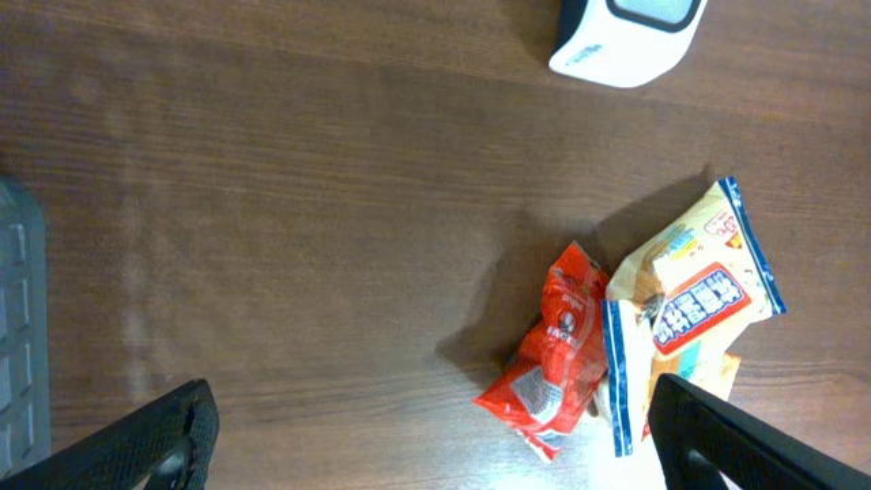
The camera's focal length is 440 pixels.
sideways offset the packet at pixel 536,399 vs gripper
right: 7.4 centimeters

if the hand moves 30 centimeters straight ahead, does it still fall short of the packet at pixel 536,399
(Y/N)
N

